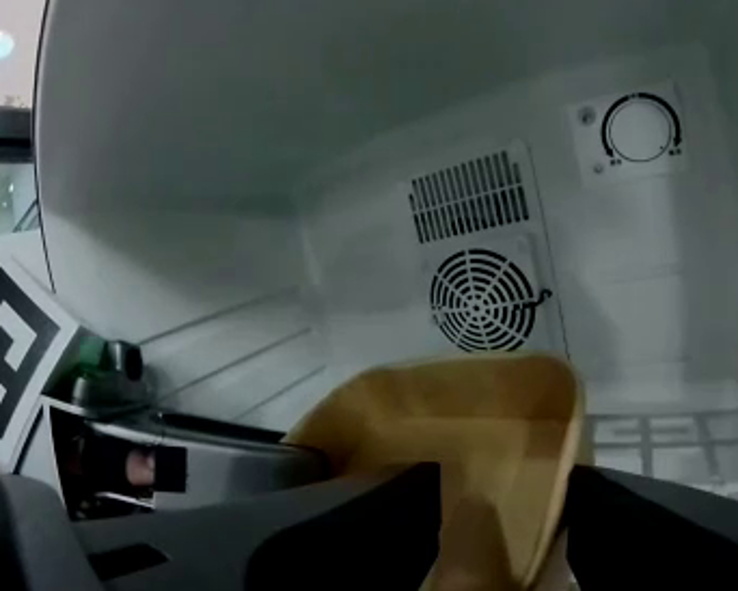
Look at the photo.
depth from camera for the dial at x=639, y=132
~13 centimeters.
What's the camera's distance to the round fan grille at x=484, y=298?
~21 centimeters.
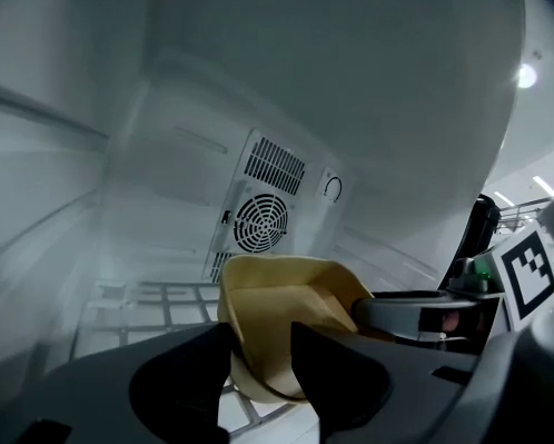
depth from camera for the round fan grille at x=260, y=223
~21 centimeters.
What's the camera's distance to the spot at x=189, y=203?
~16 centimeters.
